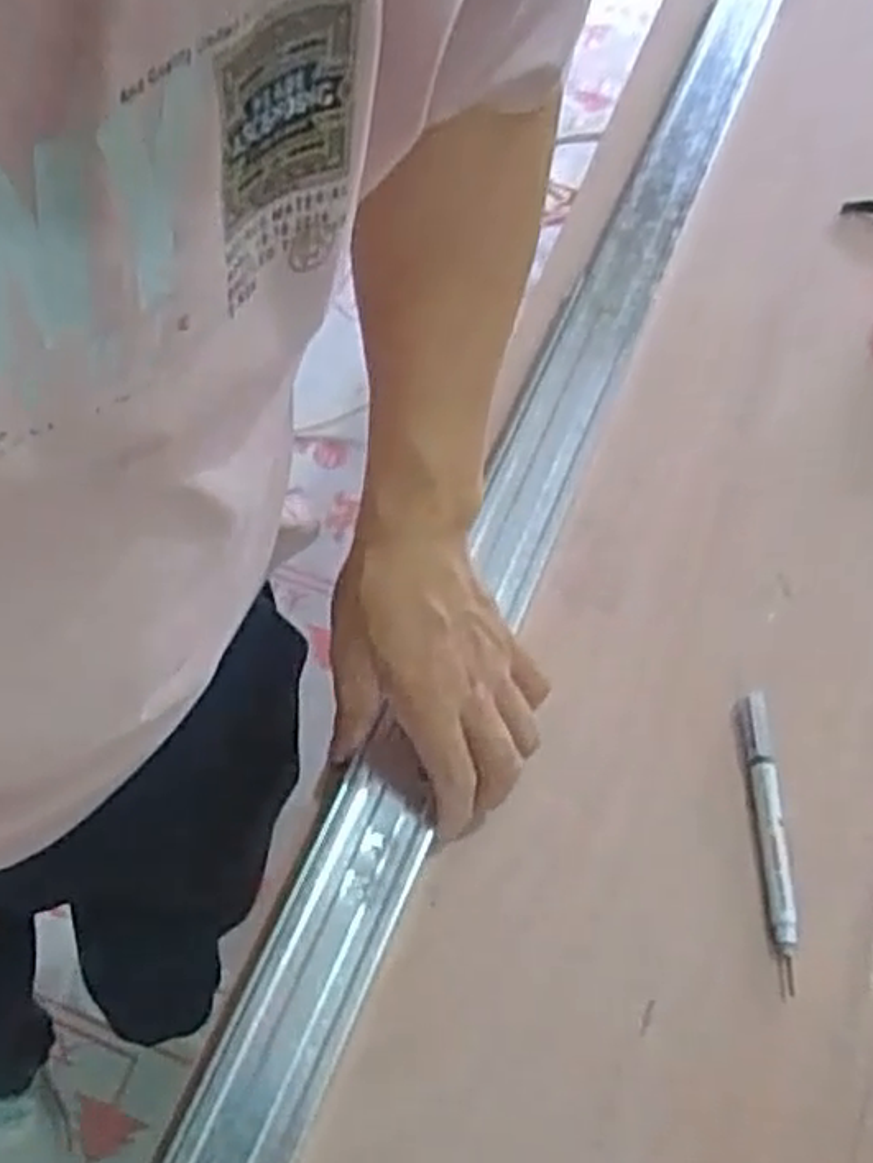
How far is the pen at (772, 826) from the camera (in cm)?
56.3
